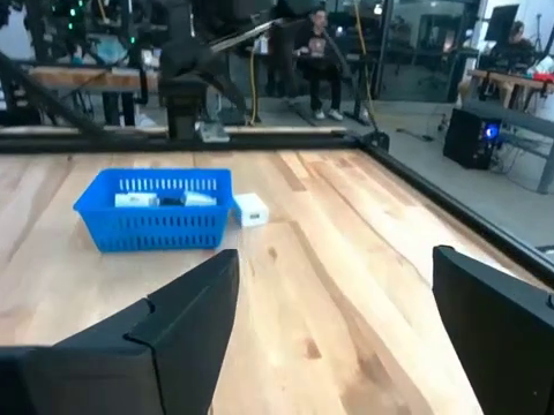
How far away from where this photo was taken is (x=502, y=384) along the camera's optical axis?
72 millimetres

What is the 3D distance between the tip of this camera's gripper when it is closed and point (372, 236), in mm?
375

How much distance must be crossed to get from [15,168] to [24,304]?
355mm

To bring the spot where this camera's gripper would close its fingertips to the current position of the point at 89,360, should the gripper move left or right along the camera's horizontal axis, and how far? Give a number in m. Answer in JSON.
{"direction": "left", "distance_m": 0.042}

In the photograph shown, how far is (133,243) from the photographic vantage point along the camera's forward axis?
15.82 inches

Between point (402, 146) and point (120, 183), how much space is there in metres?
3.549

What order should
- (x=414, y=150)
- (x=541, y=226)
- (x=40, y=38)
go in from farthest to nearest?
(x=414, y=150) > (x=541, y=226) > (x=40, y=38)

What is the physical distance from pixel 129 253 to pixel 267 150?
0.406 metres

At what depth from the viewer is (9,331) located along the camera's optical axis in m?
0.311

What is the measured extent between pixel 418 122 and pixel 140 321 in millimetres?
4893

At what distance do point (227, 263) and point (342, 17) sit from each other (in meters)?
4.874

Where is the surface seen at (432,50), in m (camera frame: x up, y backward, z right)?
(2.032, -4.646, 2.004)

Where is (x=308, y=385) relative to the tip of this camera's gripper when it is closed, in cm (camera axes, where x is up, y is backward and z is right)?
(-11.3, -16.6, 0.4)

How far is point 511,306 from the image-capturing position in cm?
6.8

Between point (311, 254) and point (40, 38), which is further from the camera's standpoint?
point (40, 38)

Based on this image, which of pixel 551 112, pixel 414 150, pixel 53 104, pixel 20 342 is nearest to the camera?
pixel 20 342

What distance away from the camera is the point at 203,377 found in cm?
8.1

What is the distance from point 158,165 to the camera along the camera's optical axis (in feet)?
2.149

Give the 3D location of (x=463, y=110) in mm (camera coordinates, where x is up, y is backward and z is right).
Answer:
(885, -3252, 1691)

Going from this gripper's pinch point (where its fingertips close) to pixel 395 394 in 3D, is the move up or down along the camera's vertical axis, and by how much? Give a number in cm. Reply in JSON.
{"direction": "down", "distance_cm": 12.0}

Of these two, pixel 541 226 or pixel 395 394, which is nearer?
pixel 395 394

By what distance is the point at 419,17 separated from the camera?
4494 mm

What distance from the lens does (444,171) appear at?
310.4 cm

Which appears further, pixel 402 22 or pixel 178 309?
pixel 402 22

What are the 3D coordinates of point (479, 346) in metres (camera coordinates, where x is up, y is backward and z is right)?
(-0.031, -0.080, 0.045)

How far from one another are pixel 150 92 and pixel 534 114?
3184 millimetres

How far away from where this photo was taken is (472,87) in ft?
11.633
